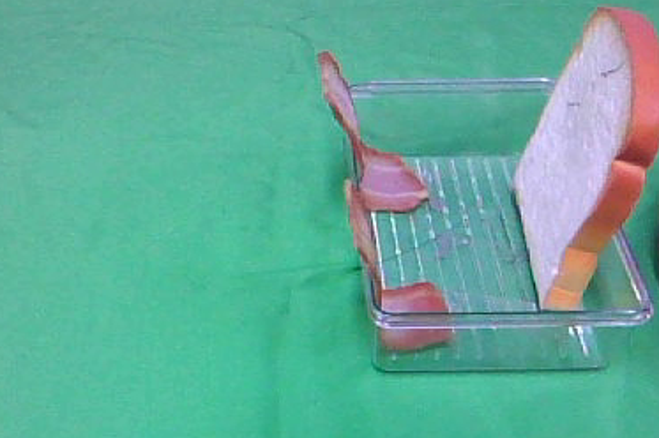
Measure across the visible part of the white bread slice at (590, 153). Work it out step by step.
True span ~ 13.8 cm
Edge pixels: (533, 275), (651, 24)
Span in pixels = sqrt((651 - 533)**2 + (275 - 24)**2) = 277 px
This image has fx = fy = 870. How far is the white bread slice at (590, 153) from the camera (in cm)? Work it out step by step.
Distance from the camera = focal length * true span / span in pixels = 870 * 13.8 / 277 = 43.3 cm
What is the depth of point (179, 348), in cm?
45.5
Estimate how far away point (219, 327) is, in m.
0.47
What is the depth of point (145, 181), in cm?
54.2
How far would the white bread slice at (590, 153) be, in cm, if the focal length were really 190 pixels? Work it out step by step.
Distance from the camera = focal length * true span / span in pixels = 190 * 13.8 / 277 = 9.5 cm
